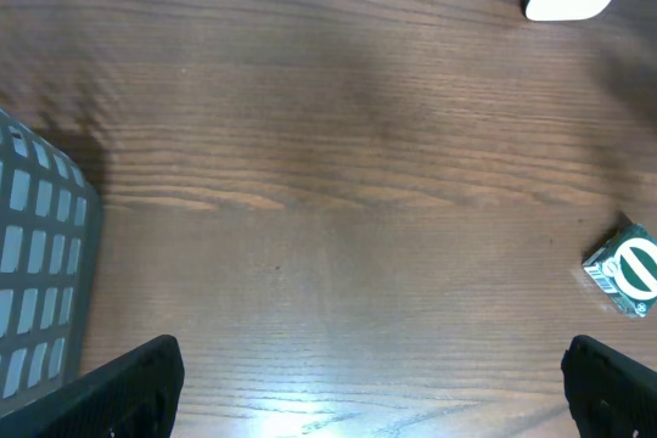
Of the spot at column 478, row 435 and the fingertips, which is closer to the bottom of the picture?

the spot at column 478, row 435

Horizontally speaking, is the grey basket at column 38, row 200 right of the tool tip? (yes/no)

no

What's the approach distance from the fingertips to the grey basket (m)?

0.157 metres

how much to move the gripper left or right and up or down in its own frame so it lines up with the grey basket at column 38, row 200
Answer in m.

0.210 metres to the left; 0.025 metres down

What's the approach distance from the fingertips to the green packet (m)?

0.235 metres

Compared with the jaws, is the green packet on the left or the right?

right

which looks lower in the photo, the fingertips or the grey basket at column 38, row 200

the fingertips

